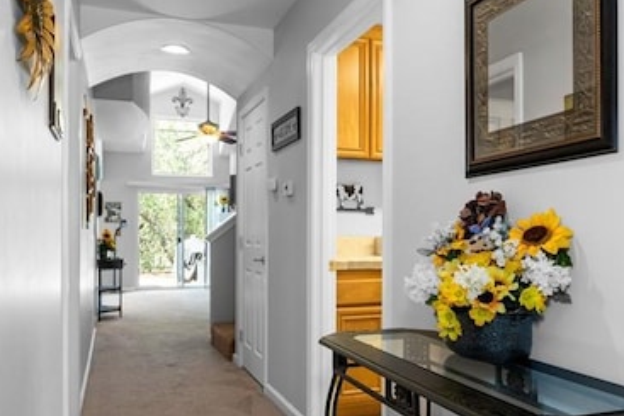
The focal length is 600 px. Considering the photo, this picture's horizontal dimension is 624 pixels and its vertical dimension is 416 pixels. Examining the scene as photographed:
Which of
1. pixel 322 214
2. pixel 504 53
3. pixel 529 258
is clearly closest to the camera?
pixel 529 258

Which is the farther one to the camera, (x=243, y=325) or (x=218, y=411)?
(x=243, y=325)

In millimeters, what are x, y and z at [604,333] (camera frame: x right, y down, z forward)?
(666, 287, 1317)

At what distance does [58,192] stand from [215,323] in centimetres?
393

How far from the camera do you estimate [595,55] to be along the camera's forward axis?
4.38ft

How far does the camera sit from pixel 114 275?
9.60 metres

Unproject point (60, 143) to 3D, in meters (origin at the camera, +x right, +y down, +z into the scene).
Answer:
(-0.94, -0.24, 2.31)

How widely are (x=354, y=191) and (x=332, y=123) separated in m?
0.82

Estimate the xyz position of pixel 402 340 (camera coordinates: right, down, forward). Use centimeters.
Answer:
(28, 42, 184)

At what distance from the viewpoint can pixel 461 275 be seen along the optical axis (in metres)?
1.41

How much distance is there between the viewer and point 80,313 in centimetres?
389

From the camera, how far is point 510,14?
163 cm

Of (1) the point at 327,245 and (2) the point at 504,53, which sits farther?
(1) the point at 327,245

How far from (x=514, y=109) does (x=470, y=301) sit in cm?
56

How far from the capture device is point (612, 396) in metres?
1.17

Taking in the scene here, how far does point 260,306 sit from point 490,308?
9.68ft

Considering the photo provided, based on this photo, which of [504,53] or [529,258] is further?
[504,53]

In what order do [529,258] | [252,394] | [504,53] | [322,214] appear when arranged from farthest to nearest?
1. [252,394]
2. [322,214]
3. [504,53]
4. [529,258]

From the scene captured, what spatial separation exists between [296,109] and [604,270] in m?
2.32

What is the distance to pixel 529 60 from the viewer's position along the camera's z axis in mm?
1554

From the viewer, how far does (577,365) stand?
4.55 feet

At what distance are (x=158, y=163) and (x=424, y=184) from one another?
1029 centimetres

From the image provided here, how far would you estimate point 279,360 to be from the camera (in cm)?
375
